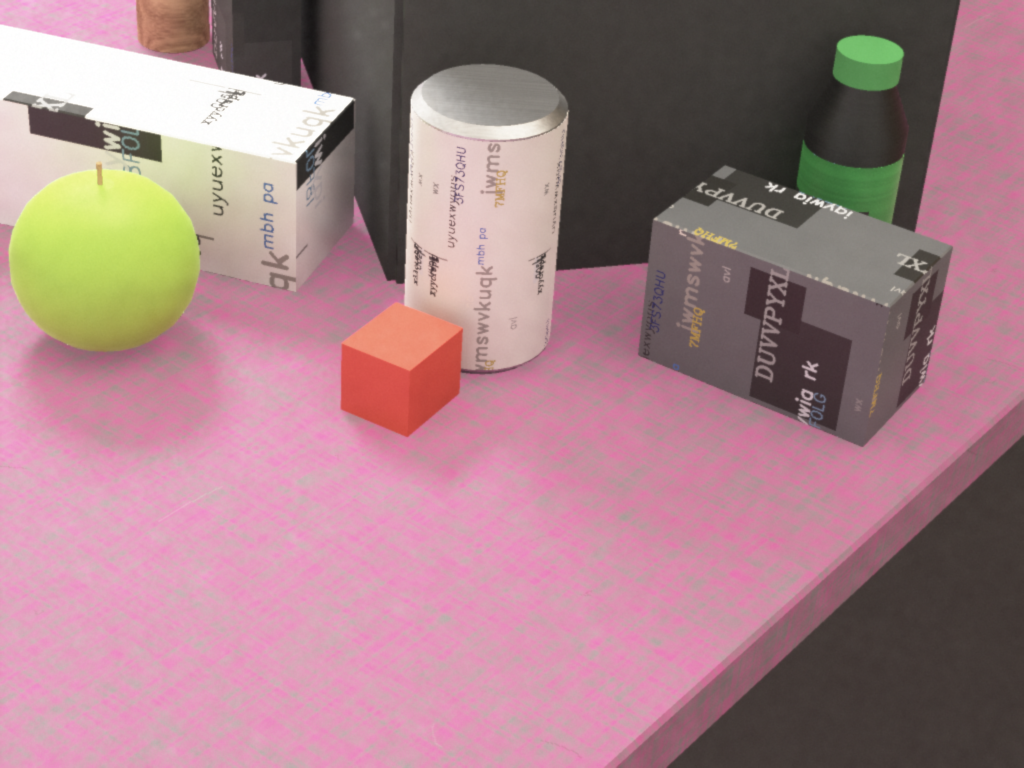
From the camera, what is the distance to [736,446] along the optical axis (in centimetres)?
85.8

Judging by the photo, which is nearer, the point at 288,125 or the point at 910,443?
the point at 910,443

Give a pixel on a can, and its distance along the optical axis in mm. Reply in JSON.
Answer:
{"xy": [486, 209], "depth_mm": 840}

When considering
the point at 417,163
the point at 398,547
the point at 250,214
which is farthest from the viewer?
the point at 250,214

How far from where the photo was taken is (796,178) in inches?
38.33

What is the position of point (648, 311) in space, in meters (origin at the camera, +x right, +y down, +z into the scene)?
(0.060, -0.032, 0.896)

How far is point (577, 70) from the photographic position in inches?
35.83

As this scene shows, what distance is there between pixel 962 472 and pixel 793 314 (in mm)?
106

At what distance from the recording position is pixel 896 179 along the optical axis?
36.91 inches

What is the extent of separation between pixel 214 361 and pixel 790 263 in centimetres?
25.4

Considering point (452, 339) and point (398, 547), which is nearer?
point (398, 547)

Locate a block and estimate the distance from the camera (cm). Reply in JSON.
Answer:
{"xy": [401, 369], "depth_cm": 83.3}

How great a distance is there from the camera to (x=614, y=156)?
0.941 metres

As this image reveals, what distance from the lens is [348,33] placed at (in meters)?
0.990

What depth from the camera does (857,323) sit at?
835 millimetres

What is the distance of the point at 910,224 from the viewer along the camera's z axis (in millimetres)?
1006

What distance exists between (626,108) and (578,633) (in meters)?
0.281

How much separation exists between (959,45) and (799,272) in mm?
429

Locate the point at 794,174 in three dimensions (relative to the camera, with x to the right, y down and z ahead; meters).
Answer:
(0.136, -0.101, 0.972)
